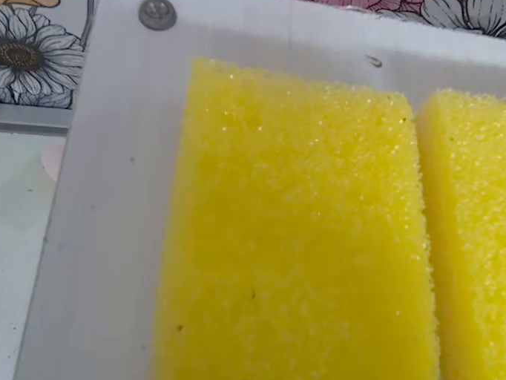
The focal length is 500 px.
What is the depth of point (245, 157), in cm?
13.4
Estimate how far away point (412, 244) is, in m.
0.137
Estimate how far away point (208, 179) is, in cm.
12.9
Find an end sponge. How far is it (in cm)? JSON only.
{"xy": [291, 330], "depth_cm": 11.8}
